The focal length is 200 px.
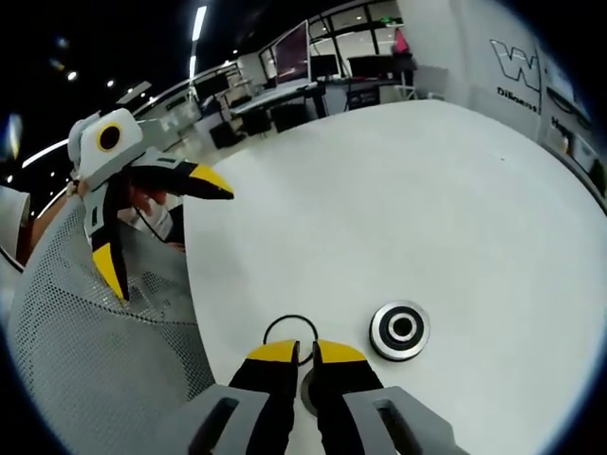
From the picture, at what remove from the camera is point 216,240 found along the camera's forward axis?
243 millimetres

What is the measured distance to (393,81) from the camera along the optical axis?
151.5 cm

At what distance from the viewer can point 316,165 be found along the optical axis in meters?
0.315

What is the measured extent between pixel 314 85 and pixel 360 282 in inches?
23.06

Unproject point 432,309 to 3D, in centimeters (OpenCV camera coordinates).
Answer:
(10.0, 5.5, 13.0)

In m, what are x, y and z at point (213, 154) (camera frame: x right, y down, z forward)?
(-1.603, -1.506, 3.000)

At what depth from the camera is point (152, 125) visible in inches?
123.84

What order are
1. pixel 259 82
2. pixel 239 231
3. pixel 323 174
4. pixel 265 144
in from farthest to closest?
pixel 259 82
pixel 265 144
pixel 323 174
pixel 239 231

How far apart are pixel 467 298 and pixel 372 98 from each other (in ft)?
7.246

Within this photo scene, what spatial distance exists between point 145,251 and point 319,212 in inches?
9.32

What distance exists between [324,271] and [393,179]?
0.168 m

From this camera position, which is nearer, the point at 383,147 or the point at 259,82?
the point at 383,147

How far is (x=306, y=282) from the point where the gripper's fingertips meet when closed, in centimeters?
5.5

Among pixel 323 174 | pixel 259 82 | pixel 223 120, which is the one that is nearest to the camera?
pixel 323 174

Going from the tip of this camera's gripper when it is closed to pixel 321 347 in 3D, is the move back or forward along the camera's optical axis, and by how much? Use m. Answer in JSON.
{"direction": "back", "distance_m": 0.031}

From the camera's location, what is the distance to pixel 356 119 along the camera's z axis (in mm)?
464

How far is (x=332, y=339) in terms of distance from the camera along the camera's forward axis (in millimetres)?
136

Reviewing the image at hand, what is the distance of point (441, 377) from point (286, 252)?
182 millimetres

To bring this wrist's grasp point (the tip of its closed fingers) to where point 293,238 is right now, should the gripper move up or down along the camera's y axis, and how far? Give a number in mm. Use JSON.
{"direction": "up", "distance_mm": 64}

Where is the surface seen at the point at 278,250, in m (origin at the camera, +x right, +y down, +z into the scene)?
(-0.029, 0.011, 0.207)

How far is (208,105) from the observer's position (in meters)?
2.696

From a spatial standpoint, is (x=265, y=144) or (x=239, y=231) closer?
(x=239, y=231)

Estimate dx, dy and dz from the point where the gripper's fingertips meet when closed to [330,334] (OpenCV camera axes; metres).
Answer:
(0.015, 0.009, 0.014)

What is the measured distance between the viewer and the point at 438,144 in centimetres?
30.5

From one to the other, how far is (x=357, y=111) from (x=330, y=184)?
0.447 metres

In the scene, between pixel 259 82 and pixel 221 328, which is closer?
pixel 221 328

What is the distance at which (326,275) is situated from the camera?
176mm
